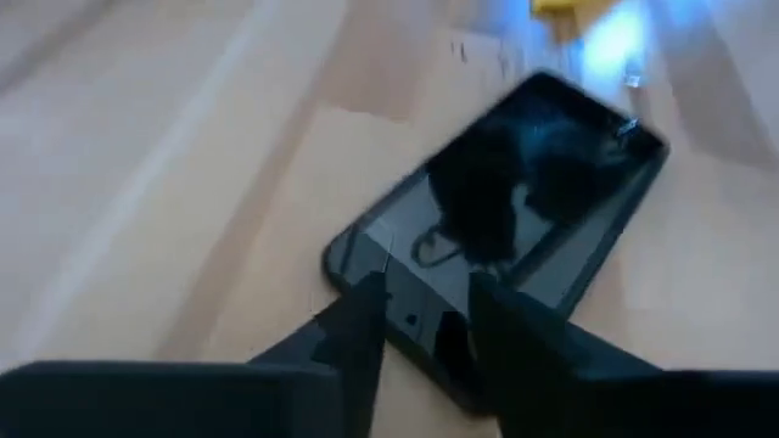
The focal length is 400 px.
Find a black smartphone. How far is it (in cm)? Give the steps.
Position in the image: (513, 208)
Opposite edges: (434, 154), (582, 294)
Span in pixels = √((582 − 434)² + (294 − 154)²) = 204 px
True span ≈ 8.2 cm
Depth = focal length × true span / span in pixels = 400 × 8.2 / 204 = 16.1 cm
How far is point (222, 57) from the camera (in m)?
0.208
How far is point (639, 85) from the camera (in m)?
0.234
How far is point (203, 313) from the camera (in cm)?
13.0
